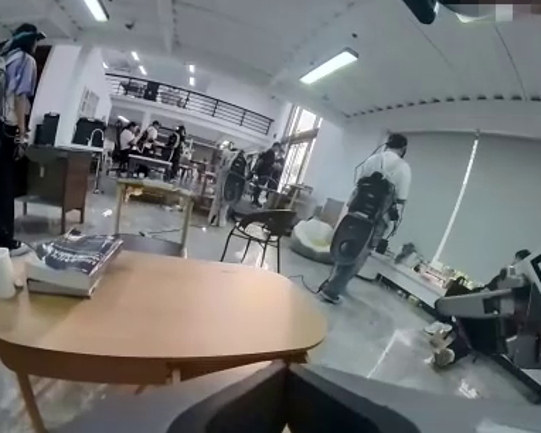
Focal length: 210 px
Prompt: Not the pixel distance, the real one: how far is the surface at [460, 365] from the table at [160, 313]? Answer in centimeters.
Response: 225.2 cm

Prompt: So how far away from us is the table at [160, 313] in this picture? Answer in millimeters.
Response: 454 mm

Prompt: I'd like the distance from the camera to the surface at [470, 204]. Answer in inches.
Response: 86.5 in

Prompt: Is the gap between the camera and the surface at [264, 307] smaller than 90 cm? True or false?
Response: true

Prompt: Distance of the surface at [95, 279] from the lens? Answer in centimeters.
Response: 43.6 cm

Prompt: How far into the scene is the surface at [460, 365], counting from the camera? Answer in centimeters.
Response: 113.5 cm

